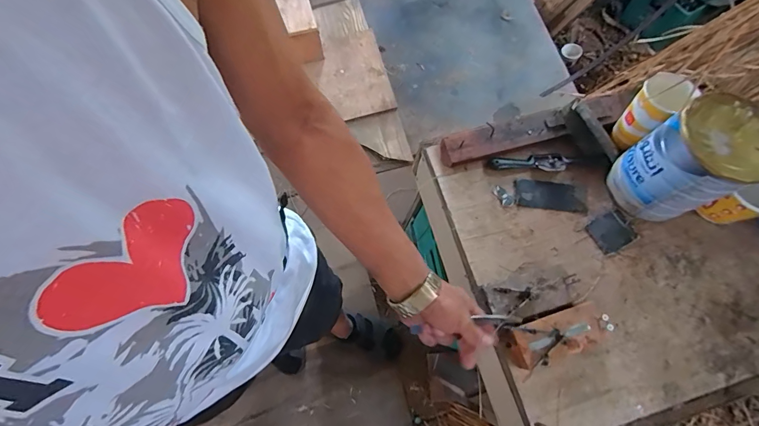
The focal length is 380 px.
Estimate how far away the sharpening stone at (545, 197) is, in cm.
60.3
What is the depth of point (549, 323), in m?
0.489
